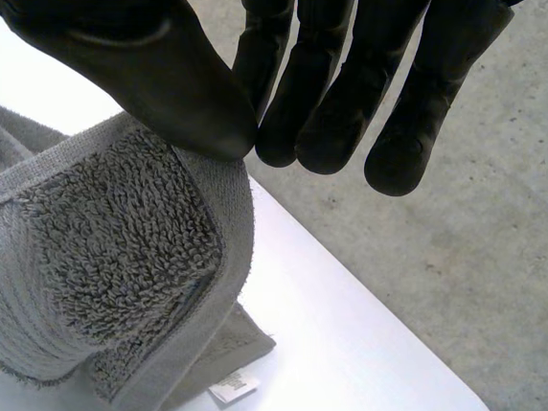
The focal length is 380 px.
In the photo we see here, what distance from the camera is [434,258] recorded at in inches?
25.55

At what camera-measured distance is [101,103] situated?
578 millimetres

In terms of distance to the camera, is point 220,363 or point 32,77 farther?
point 32,77

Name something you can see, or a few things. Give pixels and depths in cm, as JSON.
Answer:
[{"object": "small white label", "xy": [236, 389], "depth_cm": 31.2}]

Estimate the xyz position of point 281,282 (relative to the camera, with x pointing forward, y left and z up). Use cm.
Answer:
(50.8, -1.0, -10.2)

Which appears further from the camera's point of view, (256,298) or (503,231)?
(503,231)

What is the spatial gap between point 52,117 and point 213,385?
387 mm

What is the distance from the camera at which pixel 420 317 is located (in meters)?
0.668

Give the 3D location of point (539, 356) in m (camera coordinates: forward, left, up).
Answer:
(0.599, -0.423, -0.241)

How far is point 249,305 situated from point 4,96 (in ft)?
1.250

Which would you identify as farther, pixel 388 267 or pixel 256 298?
pixel 388 267

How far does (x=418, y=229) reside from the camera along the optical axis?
65.5 cm

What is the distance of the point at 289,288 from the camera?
50.9 cm

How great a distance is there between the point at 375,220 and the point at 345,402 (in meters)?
0.361

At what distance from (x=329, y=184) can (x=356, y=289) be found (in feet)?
0.648

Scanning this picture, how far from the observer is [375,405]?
41.6 cm

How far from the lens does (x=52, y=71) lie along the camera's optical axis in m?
0.560

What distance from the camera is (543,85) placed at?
563mm
